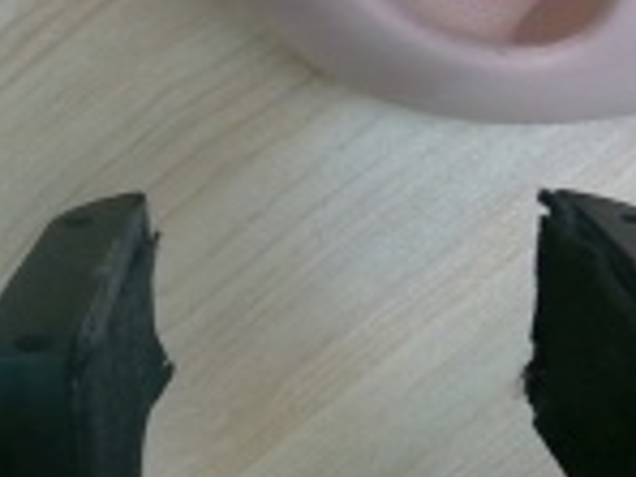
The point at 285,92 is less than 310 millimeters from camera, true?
Yes.
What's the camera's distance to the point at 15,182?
Approximately 190 millimeters.
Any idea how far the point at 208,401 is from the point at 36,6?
Approximately 89 millimeters.
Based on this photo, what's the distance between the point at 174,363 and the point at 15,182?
Approximately 50 millimeters.
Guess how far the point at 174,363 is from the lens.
Approximately 198 millimeters.
